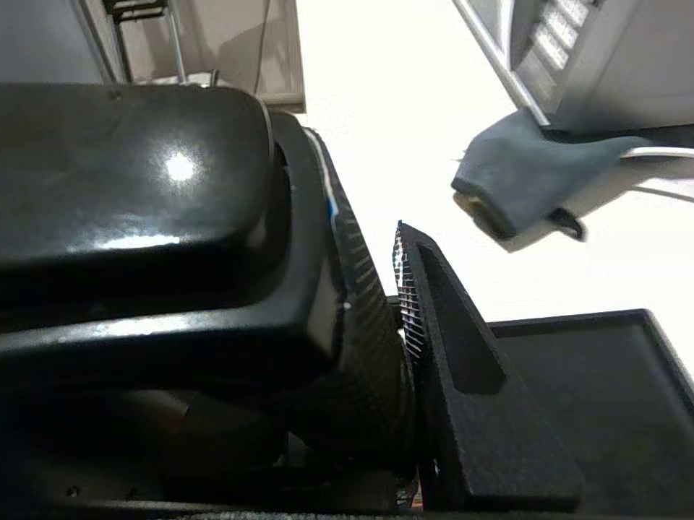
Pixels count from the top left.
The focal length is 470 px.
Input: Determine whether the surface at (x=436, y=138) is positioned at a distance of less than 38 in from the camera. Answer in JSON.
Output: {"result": true}
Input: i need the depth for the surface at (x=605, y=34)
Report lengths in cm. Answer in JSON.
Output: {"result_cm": 39.6}
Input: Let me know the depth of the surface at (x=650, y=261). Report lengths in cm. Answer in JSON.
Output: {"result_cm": 42.4}
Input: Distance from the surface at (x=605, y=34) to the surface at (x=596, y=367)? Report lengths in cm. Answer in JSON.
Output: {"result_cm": 26.8}
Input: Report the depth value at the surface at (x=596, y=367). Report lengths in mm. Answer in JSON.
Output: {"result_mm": 352}
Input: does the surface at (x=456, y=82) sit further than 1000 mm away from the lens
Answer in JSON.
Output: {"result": false}
